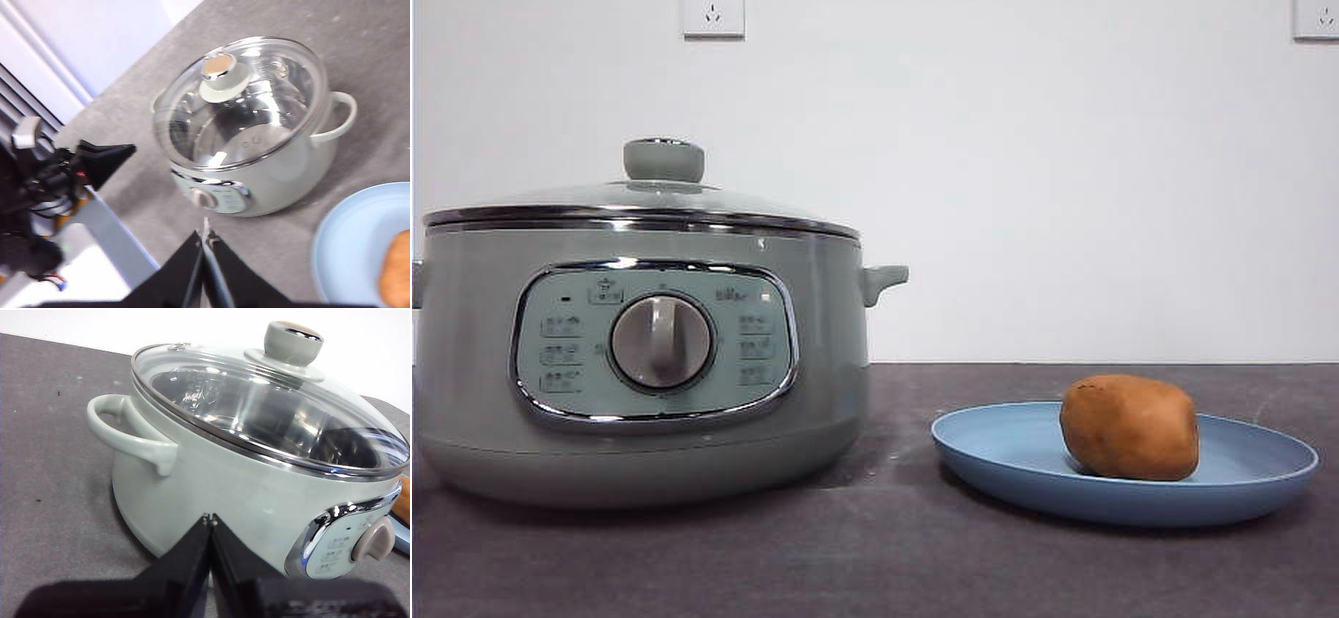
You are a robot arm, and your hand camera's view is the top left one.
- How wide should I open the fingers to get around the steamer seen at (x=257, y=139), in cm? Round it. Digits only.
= 24
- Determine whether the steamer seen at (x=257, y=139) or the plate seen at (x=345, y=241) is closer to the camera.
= plate
